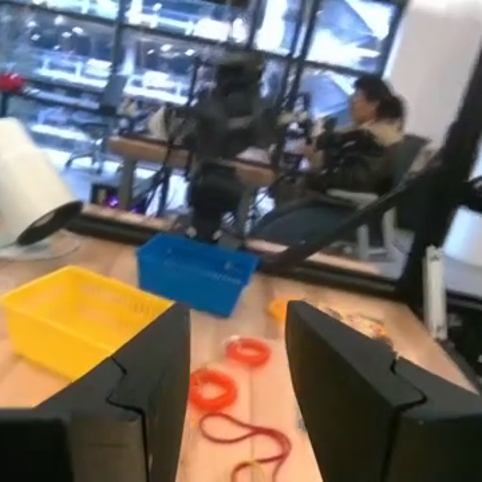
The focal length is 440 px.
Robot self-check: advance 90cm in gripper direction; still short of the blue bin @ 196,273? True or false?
False

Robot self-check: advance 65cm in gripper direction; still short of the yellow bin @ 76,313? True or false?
False

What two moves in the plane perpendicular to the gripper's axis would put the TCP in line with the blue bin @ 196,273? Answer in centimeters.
Left: 2.1cm and down: 16.6cm

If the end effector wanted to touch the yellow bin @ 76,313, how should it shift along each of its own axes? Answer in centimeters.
Left: 15.2cm, down: 18.0cm and forward: 32.9cm

